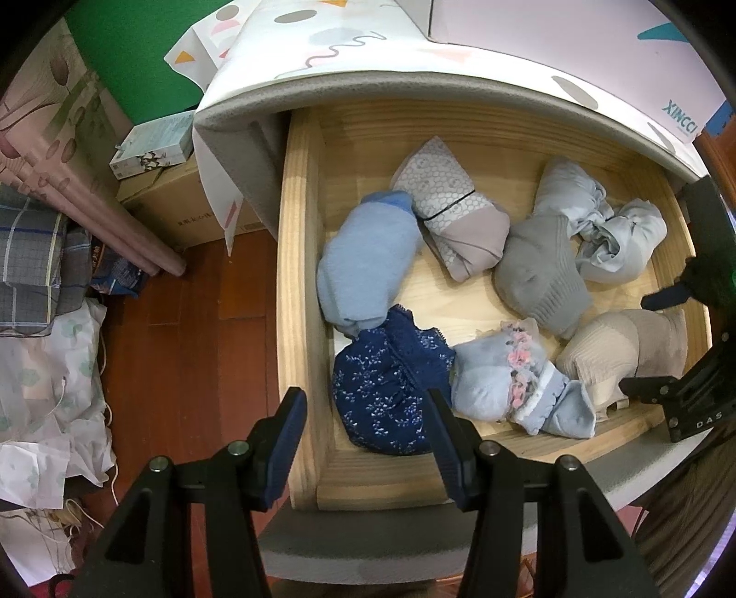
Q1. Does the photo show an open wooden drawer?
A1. yes

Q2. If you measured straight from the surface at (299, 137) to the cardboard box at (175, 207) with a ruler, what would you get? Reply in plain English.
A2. About 15.9 inches, straight-line.

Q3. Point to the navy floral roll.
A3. (382, 391)

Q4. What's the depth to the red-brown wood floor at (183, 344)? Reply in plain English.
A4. Maybe 20.9 inches.

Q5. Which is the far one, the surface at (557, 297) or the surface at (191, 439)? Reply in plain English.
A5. The surface at (191, 439) is the more distant one.

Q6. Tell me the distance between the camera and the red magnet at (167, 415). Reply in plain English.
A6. I'd need a view that shows the red magnet, and this one doesn't.

